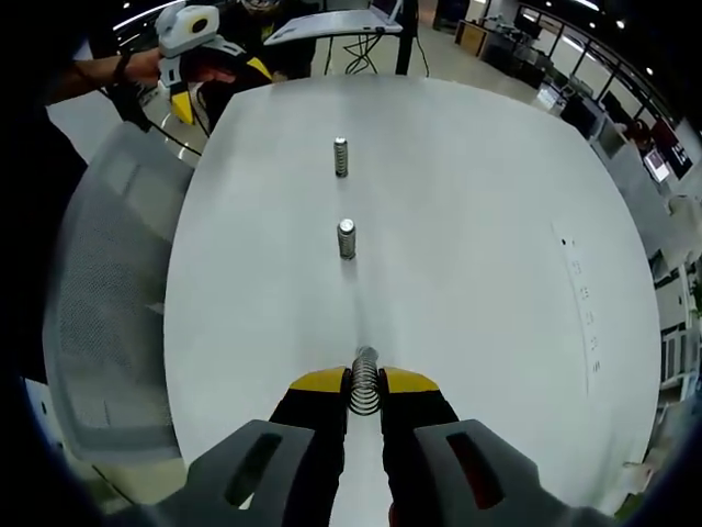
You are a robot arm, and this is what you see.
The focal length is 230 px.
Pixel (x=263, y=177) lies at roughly 28.3 cm from the camera.
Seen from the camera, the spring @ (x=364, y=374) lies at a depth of 11.4 cm.
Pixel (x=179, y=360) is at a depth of 19.3 cm.
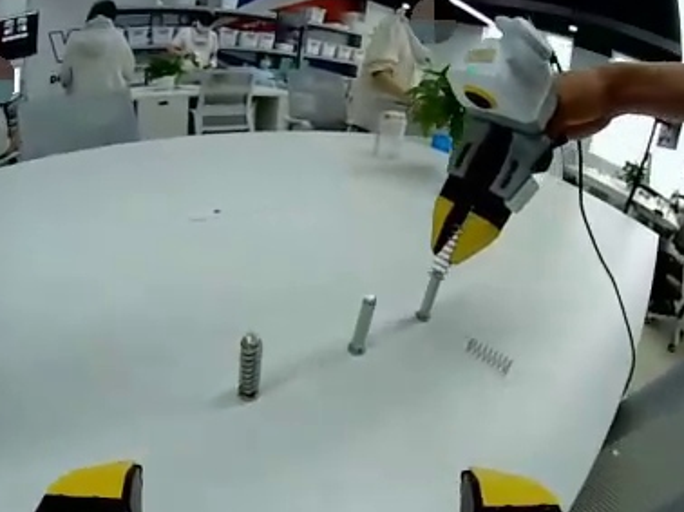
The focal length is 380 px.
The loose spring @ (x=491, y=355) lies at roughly 37.8 cm from the camera.
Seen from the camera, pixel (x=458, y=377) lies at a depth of 34.0 cm.
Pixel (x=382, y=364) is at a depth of 33.8 cm.
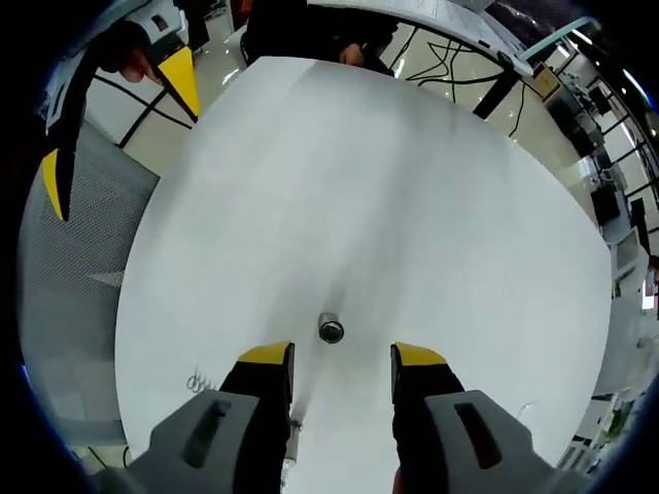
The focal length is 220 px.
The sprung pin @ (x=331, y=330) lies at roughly 12.4 cm from the camera.
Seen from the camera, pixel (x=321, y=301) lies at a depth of 18.3 cm.
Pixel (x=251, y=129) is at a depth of 21.4 cm.
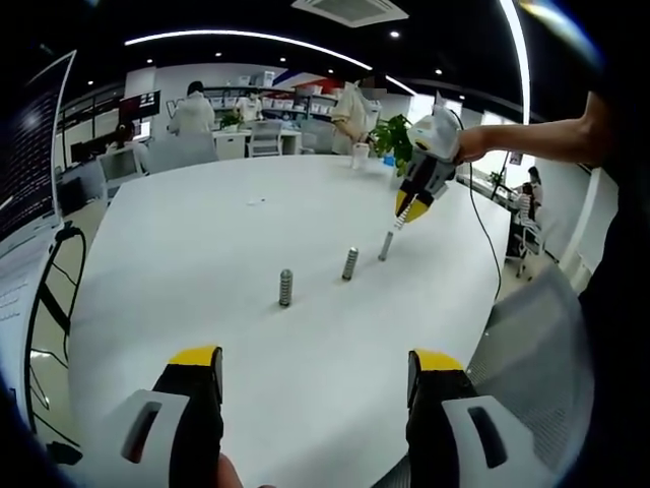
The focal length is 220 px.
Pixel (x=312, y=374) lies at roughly 20.9 cm from the camera.
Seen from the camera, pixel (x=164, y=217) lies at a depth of 43.9 cm.
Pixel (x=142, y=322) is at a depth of 20.8 cm.
